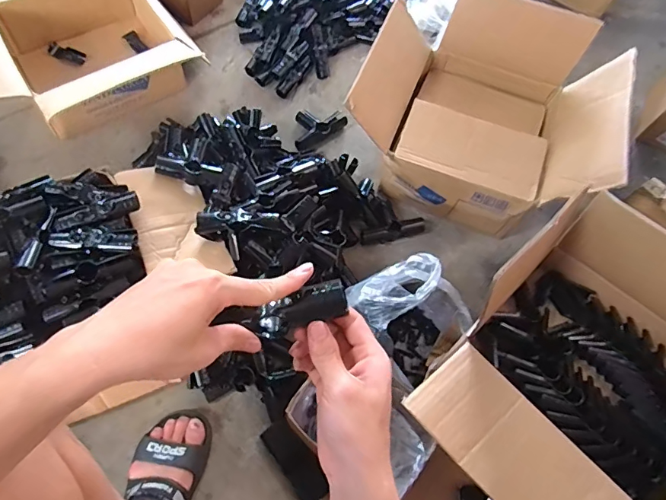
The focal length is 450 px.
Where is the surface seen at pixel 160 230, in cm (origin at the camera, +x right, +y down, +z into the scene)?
(-29.2, -3.1, 72.4)

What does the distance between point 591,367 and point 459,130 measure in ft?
1.548

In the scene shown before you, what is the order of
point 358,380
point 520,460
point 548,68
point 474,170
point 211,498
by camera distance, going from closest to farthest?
point 358,380 → point 520,460 → point 211,498 → point 474,170 → point 548,68

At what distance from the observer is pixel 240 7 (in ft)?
3.817

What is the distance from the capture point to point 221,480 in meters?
0.702

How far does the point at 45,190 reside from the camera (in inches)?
26.97

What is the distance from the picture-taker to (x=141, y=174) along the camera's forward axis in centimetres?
76.3

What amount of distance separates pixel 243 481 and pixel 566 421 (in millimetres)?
492

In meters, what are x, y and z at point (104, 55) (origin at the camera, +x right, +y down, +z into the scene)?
(-0.552, -0.469, 1.028)

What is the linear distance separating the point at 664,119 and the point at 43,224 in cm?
131.9

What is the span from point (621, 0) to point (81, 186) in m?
1.584

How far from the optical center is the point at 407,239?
0.924m

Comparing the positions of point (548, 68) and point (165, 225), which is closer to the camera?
point (165, 225)

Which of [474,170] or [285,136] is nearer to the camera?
[474,170]

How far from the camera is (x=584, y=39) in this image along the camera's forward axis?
0.922 metres

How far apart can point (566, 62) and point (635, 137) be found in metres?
0.348

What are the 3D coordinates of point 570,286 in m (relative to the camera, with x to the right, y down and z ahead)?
(0.412, 0.065, 0.827)

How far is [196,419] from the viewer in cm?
70.5

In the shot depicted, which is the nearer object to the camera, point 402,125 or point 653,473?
point 653,473

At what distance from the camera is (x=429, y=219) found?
0.966 m

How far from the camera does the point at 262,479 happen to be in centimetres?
71.6

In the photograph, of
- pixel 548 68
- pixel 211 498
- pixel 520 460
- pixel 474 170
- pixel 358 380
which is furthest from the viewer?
pixel 548 68

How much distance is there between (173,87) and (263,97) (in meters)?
0.211
